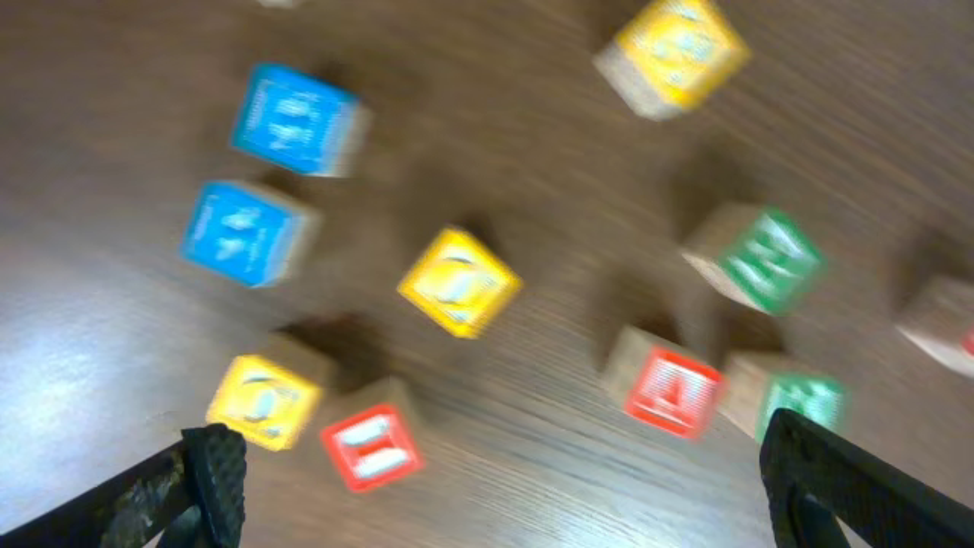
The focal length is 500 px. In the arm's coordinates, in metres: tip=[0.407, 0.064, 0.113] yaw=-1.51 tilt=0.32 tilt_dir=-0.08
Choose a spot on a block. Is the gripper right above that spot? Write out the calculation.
Block: pixel (458, 283)
Going straight down, the gripper lands at: (473, 330)
Gap right in the image ≈ -0.006 m
Gap up in the image ≈ 0.017 m
Image right, in the arm's axes = (cos(yaw), sin(yaw)) = (cos(-1.51), sin(-1.51)) = (0.061, -0.998)
Image up, in the arm's axes = (-sin(yaw), cos(yaw)) = (0.998, 0.061)
Move = gap right × image right + gap up × image up = -0.006 × (0.061, -0.998) + 0.017 × (0.998, 0.061) = (0.017, 0.007) m
Goal = tip + move = (0.407, 0.064) + (0.017, 0.007) = (0.424, 0.071) m
Distance to move = √(0.017² + 0.007²) = 0.018 m
Lined up (within 0.02 m)? 0.018 < 0.02, so yes
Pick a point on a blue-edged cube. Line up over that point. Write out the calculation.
Blue-edged cube: pixel (251, 230)
Going straight down, the gripper lands at: (473, 330)
Gap right in the image ≈ -0.079 m
Gap up in the image ≈ 0.037 m
Image right, in the arm's axes = (cos(yaw), sin(yaw)) = (cos(-1.51), sin(-1.51)) = (0.061, -0.998)
Image up, in the arm's axes = (-sin(yaw), cos(yaw)) = (0.998, 0.061)
Move = gap right × image right + gap up × image up = -0.079 × (0.061, -0.998) + 0.037 × (0.998, 0.061) = (0.032, 0.081) m
Goal = tip + move = (0.407, 0.064) + (0.032, 0.081) = (0.439, 0.145) m
Distance to move = √(0.032² + 0.081²) = 0.087 m
Lined up before the move (within 0.02 m)? 0.087 ≥ 0.02, so no
